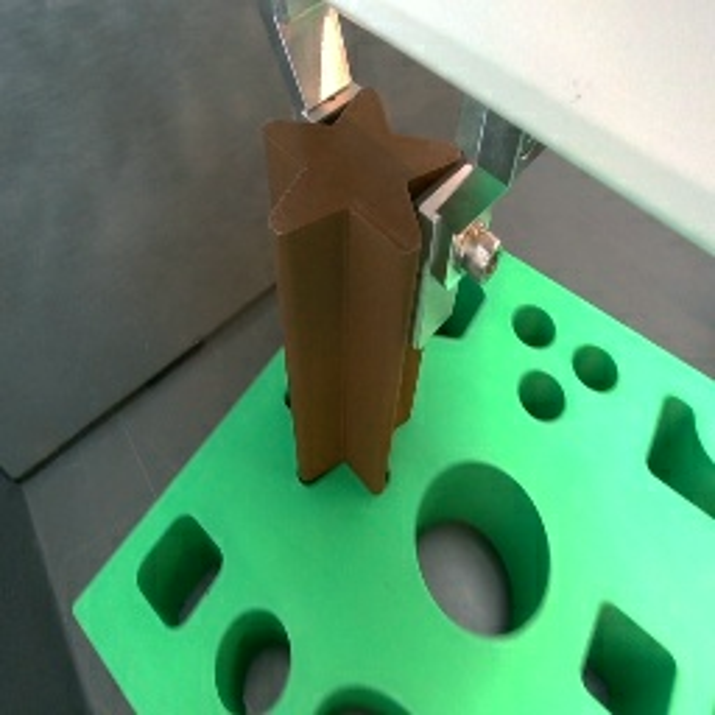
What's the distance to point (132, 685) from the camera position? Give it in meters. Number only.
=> 0.150
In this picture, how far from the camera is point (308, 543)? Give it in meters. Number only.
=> 0.172
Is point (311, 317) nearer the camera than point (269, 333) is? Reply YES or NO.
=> YES
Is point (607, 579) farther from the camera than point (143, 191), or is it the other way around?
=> point (143, 191)
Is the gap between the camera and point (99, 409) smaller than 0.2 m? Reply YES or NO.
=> NO
